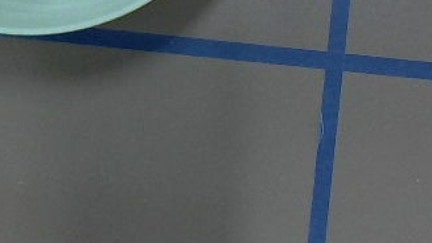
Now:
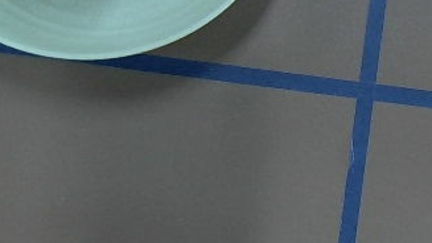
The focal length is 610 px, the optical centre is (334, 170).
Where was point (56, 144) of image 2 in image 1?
[11, 126]
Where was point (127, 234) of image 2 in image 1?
[90, 217]
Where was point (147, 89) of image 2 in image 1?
[105, 65]
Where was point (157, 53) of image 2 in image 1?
[114, 27]
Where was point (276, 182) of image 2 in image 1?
[244, 159]
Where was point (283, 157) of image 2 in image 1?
[250, 133]
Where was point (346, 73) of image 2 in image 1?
[313, 42]
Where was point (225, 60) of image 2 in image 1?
[186, 32]
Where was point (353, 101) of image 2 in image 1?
[321, 71]
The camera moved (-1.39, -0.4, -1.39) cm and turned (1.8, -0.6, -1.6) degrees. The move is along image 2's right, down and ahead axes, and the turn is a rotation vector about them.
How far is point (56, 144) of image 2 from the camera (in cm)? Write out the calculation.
In image 1: (11, 126)
Lens distortion: small
Without the rotation = (11, 126) rotated by (-1.8, 0.6, 1.6) degrees = (21, 137)
Disparity in x = 21 - 56 = -35 px
Pixels from centre = 21 - 334 = -313 px
Depth = (focal length · move right - pixels from centre · move ahead) / disparity = (610 · (-1.39) - (-313) · (-1.39)) / (-35) = (-847.9 - 435.07) / (-35) = -1282.97 / (-35) = 36.7 cm
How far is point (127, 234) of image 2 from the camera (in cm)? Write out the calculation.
In image 1: (90, 217)
Lens distortion: small
Without the rotation = (90, 217) rotated by (-1.8, 0.6, 1.6) degrees = (95, 229)
Disparity in x = 95 - 127 = -32 px
Pixels from centre = 95 - 334 = -239 px
Depth = (focal length · move right - pixels from centre · move ahead) / disparity = (610 · (-1.39) - (-239) · (-1.39)) / (-32) = (-847.9 - 332.21) / (-32) = -1180.11 / (-32) = 36.9 cm
